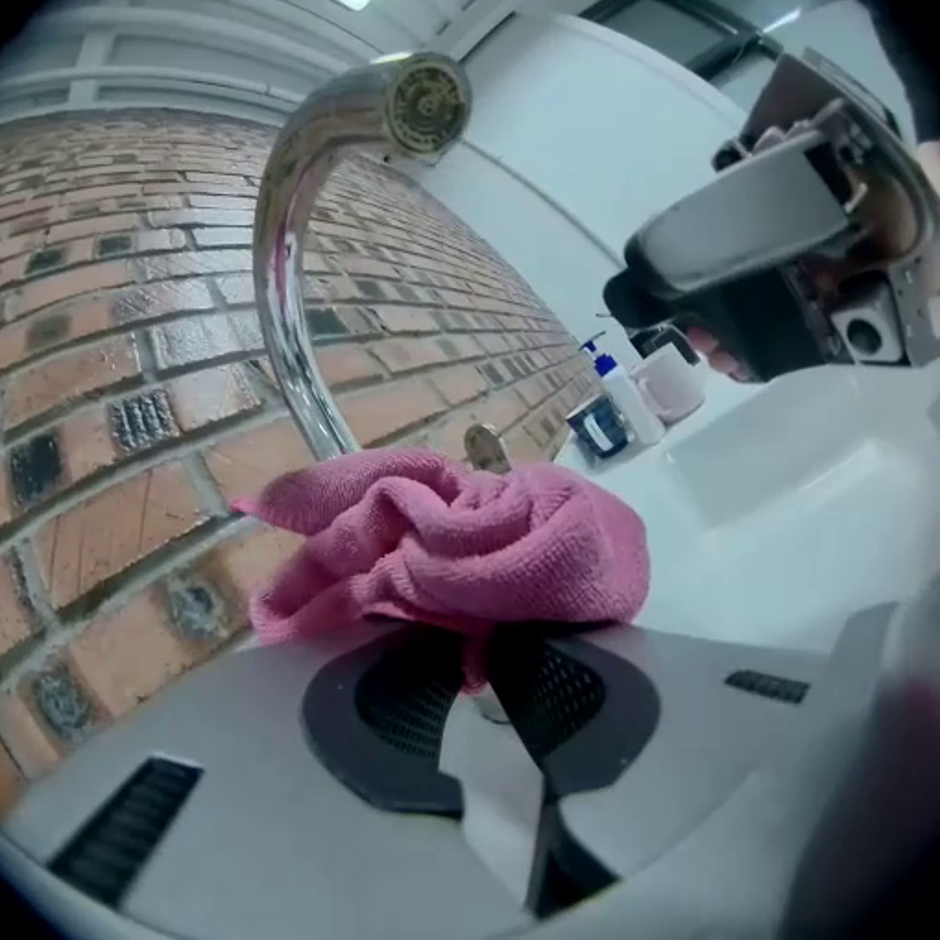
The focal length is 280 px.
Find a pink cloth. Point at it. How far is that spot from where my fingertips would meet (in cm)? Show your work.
Where the fingertips would meet: pixel (488, 589), depth ~ 11.0 cm
Pink cloth: pixel (418, 538), depth ~ 9.4 cm
Ahead = object depth - fingertip depth = 9.4 - 11.0 = -1.6 cm
Right of the fingertips ~ -2.6 cm
Down from the fingertips ~ -2.7 cm
Distance = sqrt(ahead**2 + right**2 + down**2) = sqrt((-1.6)**2 + (-2.6)**2 + (-2.7)**2) = 4.1 cm
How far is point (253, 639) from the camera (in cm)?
11.4
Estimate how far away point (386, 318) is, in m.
0.34
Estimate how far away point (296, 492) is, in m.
0.10
